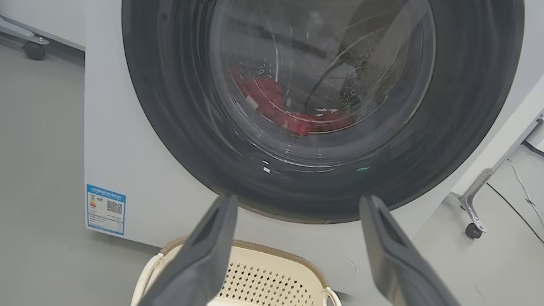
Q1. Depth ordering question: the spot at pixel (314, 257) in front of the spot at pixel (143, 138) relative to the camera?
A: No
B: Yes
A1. A: No

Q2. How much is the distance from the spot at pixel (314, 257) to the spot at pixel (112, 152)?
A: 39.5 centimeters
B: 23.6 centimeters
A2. A: 39.5 centimeters

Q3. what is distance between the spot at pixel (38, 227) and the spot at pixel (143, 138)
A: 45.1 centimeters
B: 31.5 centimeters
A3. B: 31.5 centimeters

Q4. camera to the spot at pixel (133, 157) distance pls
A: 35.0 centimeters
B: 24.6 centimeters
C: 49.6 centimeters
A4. C: 49.6 centimeters

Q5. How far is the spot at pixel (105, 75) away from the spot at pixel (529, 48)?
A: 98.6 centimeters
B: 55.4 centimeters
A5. B: 55.4 centimeters

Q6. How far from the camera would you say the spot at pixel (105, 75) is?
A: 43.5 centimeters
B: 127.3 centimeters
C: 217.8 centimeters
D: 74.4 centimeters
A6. A: 43.5 centimeters

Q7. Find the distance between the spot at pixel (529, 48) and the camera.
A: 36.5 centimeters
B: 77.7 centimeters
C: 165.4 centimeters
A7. A: 36.5 centimeters

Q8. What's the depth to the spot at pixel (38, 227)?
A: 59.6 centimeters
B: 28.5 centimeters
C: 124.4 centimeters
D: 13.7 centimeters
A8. A: 59.6 centimeters

